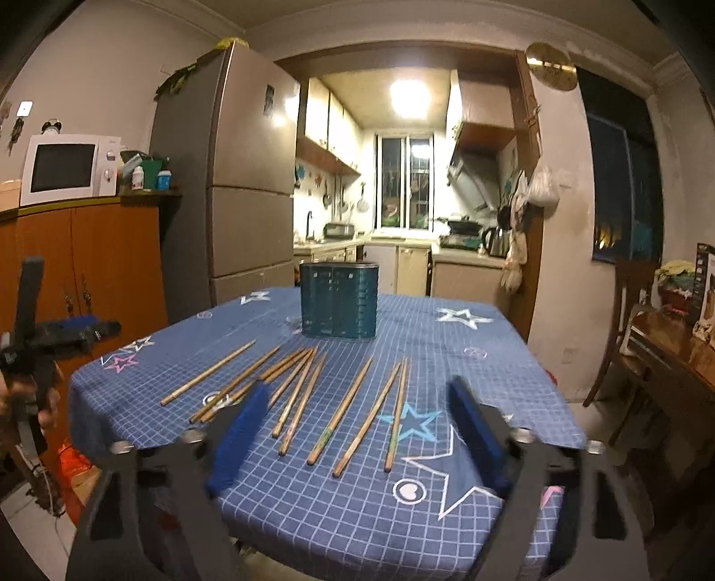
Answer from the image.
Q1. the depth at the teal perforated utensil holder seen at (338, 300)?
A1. 49.5 centimetres.

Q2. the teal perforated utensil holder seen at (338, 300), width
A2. 14.3 centimetres.

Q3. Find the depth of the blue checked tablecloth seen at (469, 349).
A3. 46.7 centimetres.

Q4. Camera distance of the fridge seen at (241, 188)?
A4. 97.7 centimetres.

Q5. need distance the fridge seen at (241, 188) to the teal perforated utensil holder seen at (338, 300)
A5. 79.5 centimetres.

